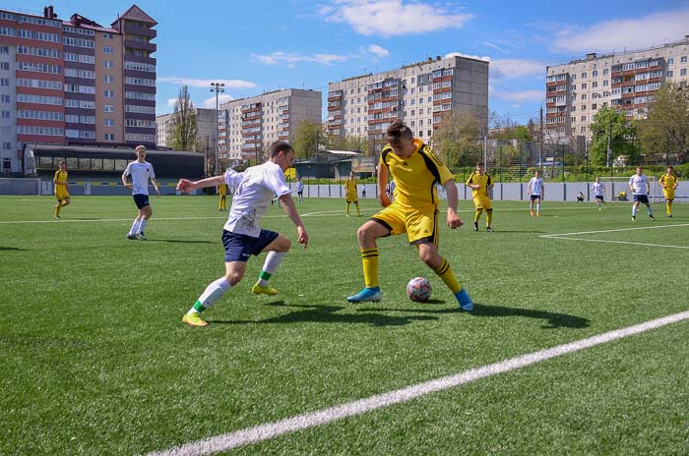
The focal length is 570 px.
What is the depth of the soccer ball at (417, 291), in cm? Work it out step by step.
Edges: (406, 289), (432, 289)
Physical size ≈ 28.6 cm
Apparent size = 432 - 406 = 26 px
Distance from the camera = focal length * physical size / apparent size = 570 * 28.6 / 26 = 627.0 cm
